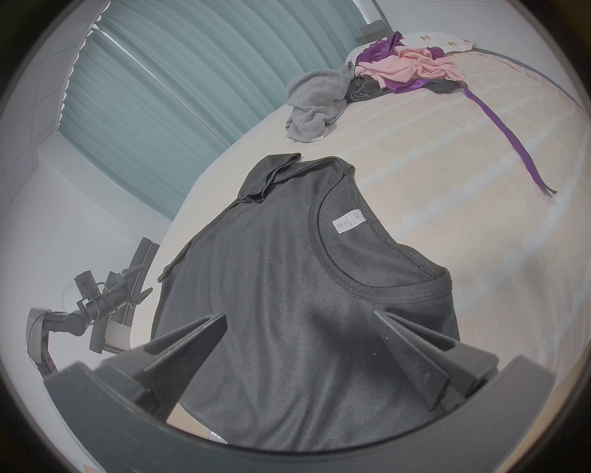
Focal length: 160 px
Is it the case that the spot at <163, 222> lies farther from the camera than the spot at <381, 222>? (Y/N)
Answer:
Y.
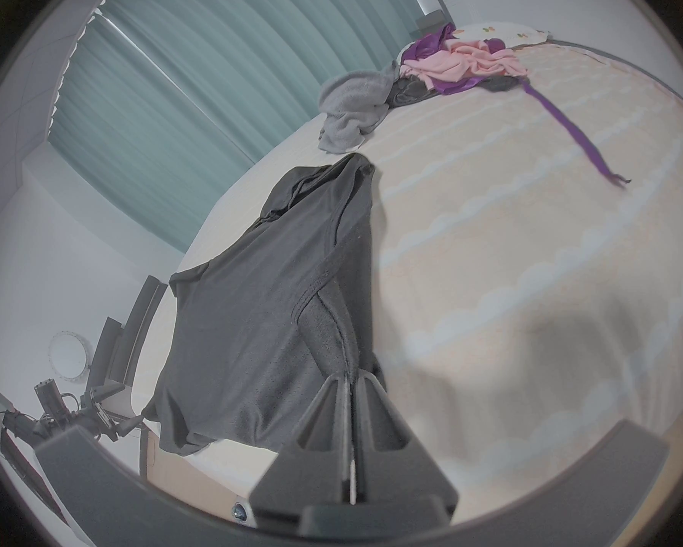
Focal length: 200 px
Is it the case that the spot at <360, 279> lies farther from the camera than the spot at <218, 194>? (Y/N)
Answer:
N.
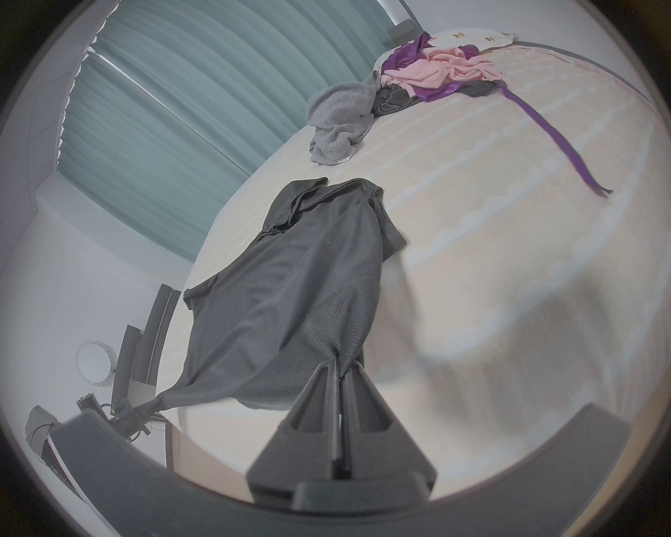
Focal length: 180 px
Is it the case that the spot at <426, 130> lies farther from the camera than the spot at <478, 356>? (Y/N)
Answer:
Y.
